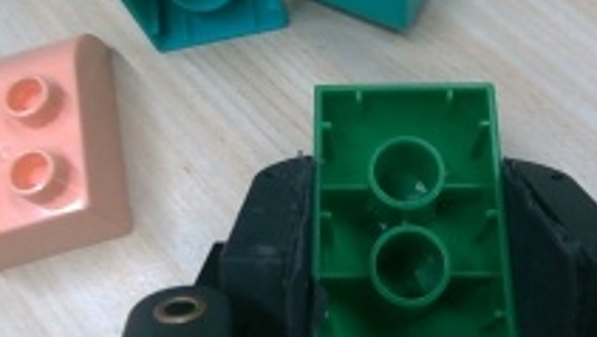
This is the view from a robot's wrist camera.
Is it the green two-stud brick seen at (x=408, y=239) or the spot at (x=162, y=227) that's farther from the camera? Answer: The spot at (x=162, y=227).
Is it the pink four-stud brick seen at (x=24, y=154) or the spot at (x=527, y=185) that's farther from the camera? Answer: The pink four-stud brick seen at (x=24, y=154).
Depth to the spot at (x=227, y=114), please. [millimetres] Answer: 141 millimetres.
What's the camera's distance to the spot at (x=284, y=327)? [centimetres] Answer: 7.3 centimetres.
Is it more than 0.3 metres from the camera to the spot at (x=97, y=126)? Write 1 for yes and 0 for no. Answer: 0
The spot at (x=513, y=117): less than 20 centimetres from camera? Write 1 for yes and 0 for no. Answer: 1
